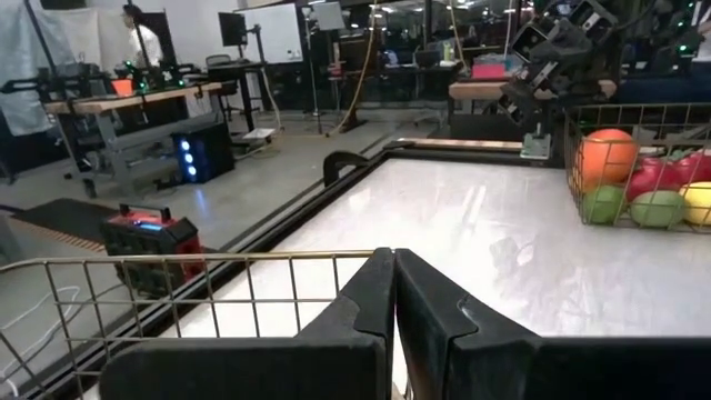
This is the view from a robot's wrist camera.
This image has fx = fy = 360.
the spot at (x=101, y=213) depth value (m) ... 2.84
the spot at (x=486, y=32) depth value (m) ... 4.08
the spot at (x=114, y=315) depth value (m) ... 1.70
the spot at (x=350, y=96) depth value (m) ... 4.91
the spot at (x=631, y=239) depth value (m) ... 0.43
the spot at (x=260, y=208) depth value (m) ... 2.77
